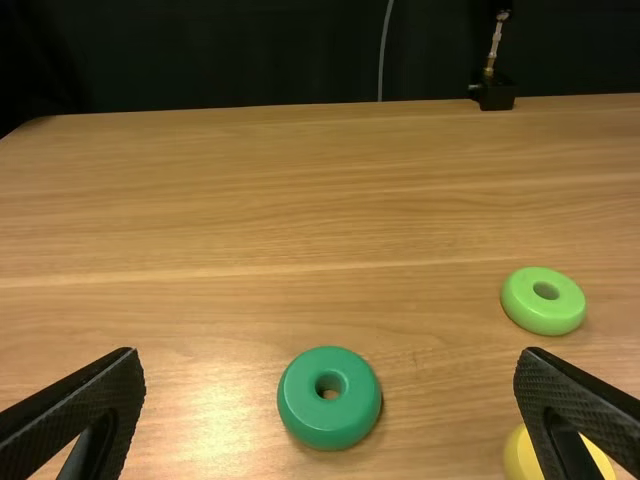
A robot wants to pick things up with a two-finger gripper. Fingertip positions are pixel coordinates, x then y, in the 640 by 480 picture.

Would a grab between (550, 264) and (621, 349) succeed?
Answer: No

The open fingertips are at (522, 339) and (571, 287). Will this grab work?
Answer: Yes

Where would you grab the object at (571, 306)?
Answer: [[487, 282], [597, 333]]

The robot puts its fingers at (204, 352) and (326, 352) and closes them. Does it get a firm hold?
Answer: No

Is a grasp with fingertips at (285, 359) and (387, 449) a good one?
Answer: Yes

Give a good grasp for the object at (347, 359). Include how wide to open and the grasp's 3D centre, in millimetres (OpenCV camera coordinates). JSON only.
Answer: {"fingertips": [[260, 404], [397, 401]], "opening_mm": 78, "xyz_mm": [3, 94, 222]}

